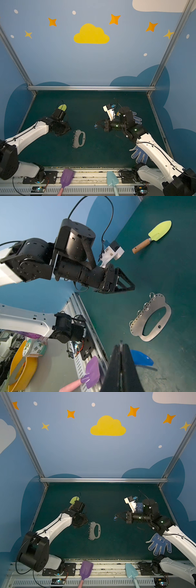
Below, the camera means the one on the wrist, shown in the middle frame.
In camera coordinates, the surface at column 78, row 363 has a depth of 20.4 inches.
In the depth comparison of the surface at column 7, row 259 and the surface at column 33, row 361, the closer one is the surface at column 7, row 259.
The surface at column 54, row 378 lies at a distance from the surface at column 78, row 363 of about 6.5 inches.
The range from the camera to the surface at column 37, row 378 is 28.3 inches.
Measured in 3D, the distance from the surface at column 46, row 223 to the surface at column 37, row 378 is 28.7 inches.
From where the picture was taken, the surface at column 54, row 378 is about 23.7 inches away.
